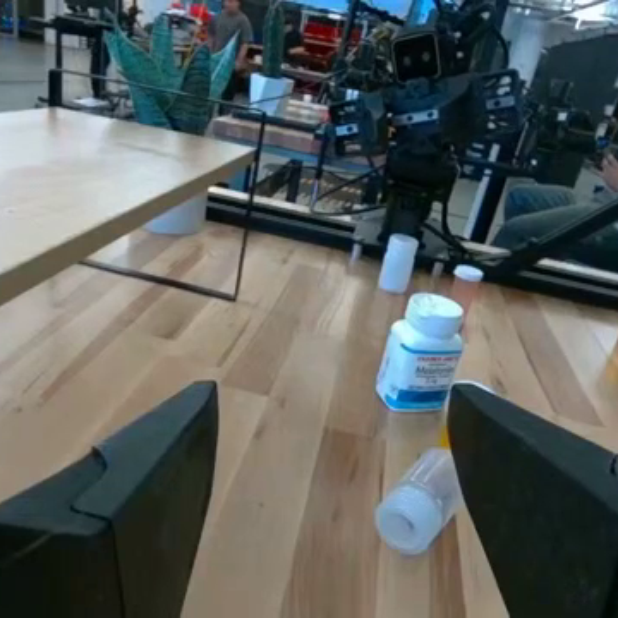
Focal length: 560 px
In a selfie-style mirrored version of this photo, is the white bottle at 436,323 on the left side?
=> Yes.
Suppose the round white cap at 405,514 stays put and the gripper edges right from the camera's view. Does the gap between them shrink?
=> Yes.
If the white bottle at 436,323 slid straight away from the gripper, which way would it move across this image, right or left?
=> Right.
